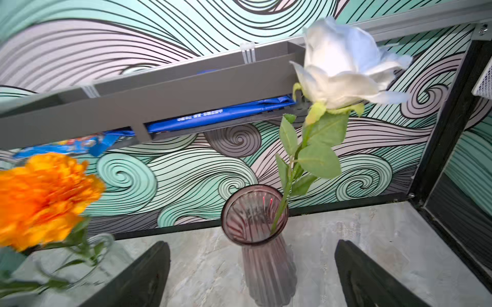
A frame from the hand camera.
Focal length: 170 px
Sorting objects by depth in ascending order, with depth measured from the camera, which comes last, the purple vase or the white rose near (346, 74)?
Answer: The purple vase.
Under the convention that brightness falls off with distance from the lens in a depth image, which object shows up more dimly, the purple vase or the white rose near (346, 74)?
Answer: The purple vase.
Which horizontal direction in the image must a gripper holding the white rose near (346, 74) go to deliver it to the purple vase, right or left?
Answer: Left.
If the white rose near (346, 74) were moved to the other side of the purple vase, which way would it travel in the picture, right or left?
Answer: Left.
